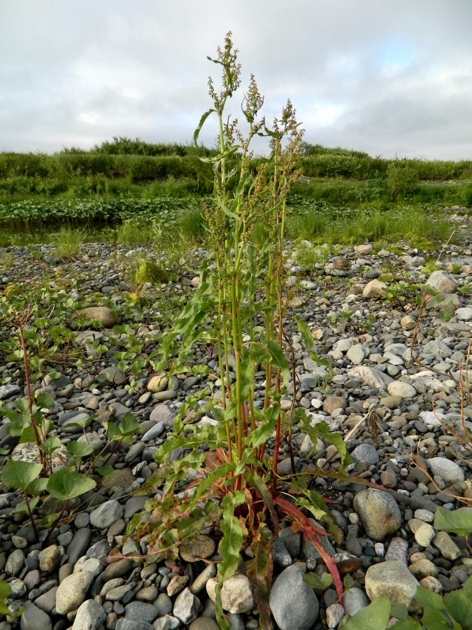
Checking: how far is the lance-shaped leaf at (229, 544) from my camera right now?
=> 52.6 centimeters
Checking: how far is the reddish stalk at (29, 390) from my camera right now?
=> 68.9 centimeters
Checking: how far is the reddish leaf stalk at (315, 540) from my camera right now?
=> 57.5 centimeters
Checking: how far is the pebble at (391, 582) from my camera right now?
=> 53.7 centimeters
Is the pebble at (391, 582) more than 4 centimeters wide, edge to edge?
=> yes
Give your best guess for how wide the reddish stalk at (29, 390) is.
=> 0.6 centimeters
